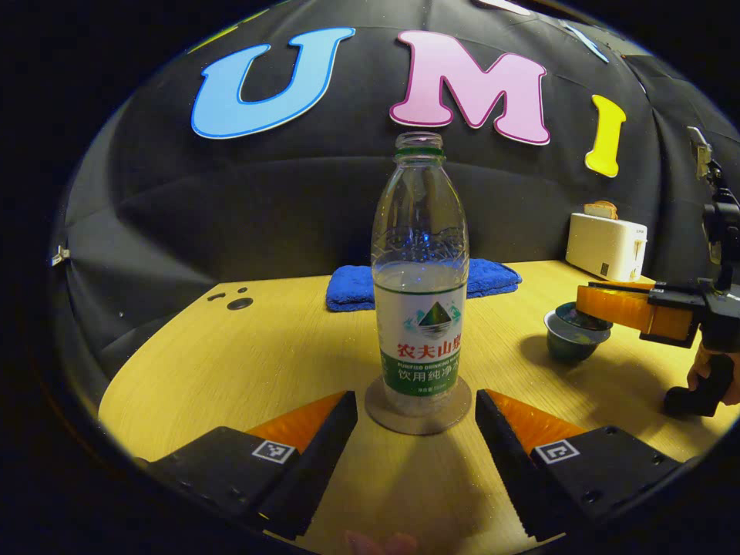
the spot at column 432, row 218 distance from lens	12.8 centimeters
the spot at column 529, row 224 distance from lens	48.2 centimeters
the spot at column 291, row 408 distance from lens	19.9 centimeters
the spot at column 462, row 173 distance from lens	41.4 centimeters
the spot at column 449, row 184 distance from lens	13.3 centimeters
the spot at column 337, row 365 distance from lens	26.5 centimeters
